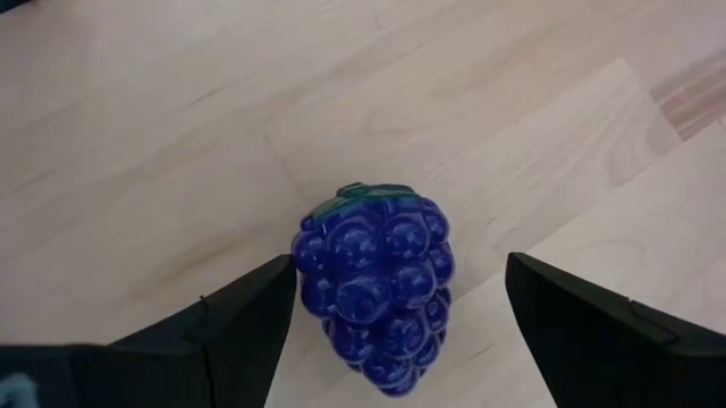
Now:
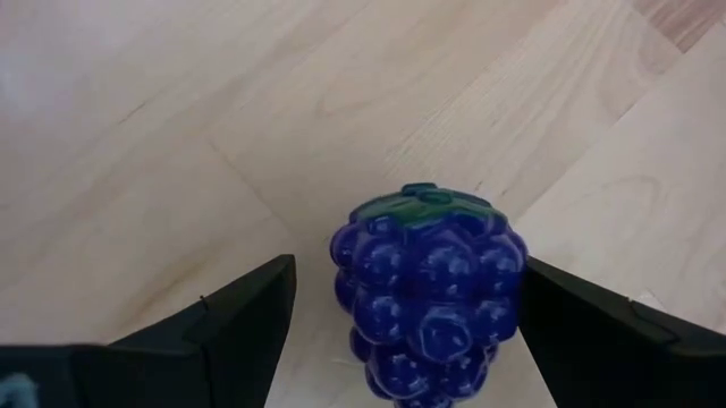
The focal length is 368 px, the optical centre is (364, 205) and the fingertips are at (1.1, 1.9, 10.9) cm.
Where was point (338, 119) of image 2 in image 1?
[380, 140]
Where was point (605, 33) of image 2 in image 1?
[620, 111]
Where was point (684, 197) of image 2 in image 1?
[664, 264]
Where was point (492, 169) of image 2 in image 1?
[505, 208]
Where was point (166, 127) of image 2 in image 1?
[229, 117]
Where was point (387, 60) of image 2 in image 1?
[432, 97]
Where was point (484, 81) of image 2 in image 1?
[512, 131]
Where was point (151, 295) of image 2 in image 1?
[177, 268]
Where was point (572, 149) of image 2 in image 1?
[576, 204]
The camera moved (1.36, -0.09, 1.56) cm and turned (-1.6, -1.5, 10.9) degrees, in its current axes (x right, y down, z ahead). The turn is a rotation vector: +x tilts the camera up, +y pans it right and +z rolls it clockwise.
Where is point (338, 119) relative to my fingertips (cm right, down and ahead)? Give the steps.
Same point in image 1: (380, 140)
Lens distortion: small
Without the rotation = (380, 140) rotated by (1.6, 1.5, -10.9) degrees = (376, 127)
Parallax in x = 376 - 338 = 38 px
Pixels from centre = 376 - 364 = 12 px
Depth = (focal length * move right - pixels from centre * move ahead) / parallax = (368 * 1.36 - 12 * 1.56) / 38 = (500.48 - 18.72) / 38 = 481.76 / 38 = 12.7 cm
Right of the camera = (x - centre x) * depth / focal length = (338 - 364) * 12.7 / 368 = -0.9 cm
Down from the camera = (y - centre y) * depth / focal length = (119 - 205) * 12.7 / 368 = -3.0 cm
From the fingertips = (right, down, depth) - fingertips = (-0.9, -3.0, 12.7) - (1.1, 1.9, 10.9) = (-2.0, -4.9, 1.8) cm
Is that point where the fingertips would close? no
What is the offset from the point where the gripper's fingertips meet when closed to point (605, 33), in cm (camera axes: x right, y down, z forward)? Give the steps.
Same point in image 1: (620, 111)
Lens distortion: small
Without the rotation = (620, 111) rotated by (1.6, 1.5, -10.9) degrees = (613, 49)
Parallax in y = 49 - 33 = 16 px
Pixels from centre = 49 - 205 = -156 px
Depth = (focal length * move down - pixels from centre * move ahead) / parallax = (368 * (-0.09) - (-156) * 1.56) / 16 = (-33.12 - (-243.36)) / 16 = 210.24 / 16 = 13.1 cm
Right of the camera = (x - centre x) * depth / focal length = (605 - 364) * 13.1 / 368 = 8.6 cm
Down from the camera = (y - centre y) * depth / focal length = (33 - 205) * 13.1 / 368 = -6.1 cm
From the fingertips = (right, down, depth) - fingertips = (8.6, -6.1, 13.1) - (1.1, 1.9, 10.9) = (7.5, -8.0, 2.2) cm
Is that point where the fingertips would close? no
